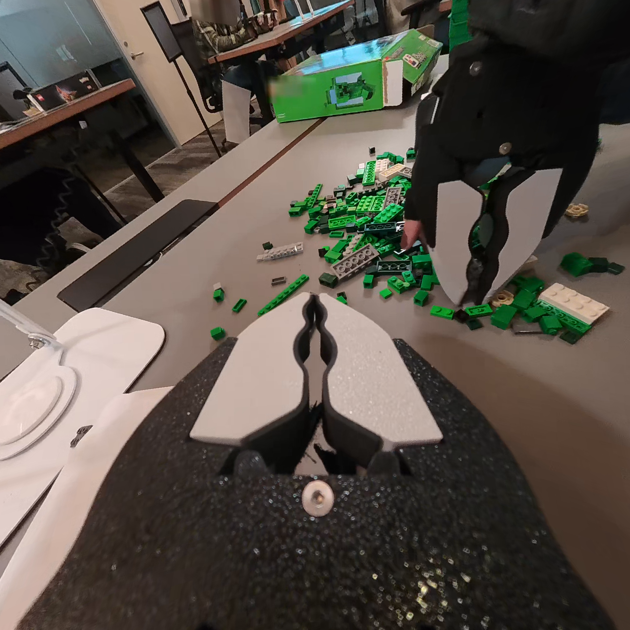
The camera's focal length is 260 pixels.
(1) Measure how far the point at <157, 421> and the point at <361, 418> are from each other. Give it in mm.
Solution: About 52 millimeters apart.
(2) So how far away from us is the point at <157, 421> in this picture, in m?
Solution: Depth: 0.067 meters.
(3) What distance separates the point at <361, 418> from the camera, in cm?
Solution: It's roughly 6.8 centimeters from the lens.
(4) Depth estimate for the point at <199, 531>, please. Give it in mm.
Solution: I'd say 45 millimeters.
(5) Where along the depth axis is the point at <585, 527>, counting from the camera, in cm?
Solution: It's roughly 12.1 centimeters from the lens.
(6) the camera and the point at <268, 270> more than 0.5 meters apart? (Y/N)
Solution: N.
